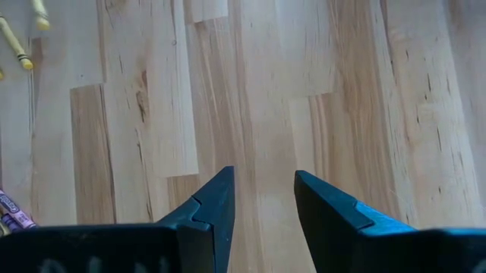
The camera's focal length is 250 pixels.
Is the yellow crayon located at (23, 57) rightward of where the gripper currently is?

No.

Euclidean distance, fingertips → the purple crayon located at (7, 219)? [centimeters] Number only.

29.7

Moving forward 8 centimeters along where it's aimed, does the hand stay short of the yellow crayon located at (23, 57)?

Yes.

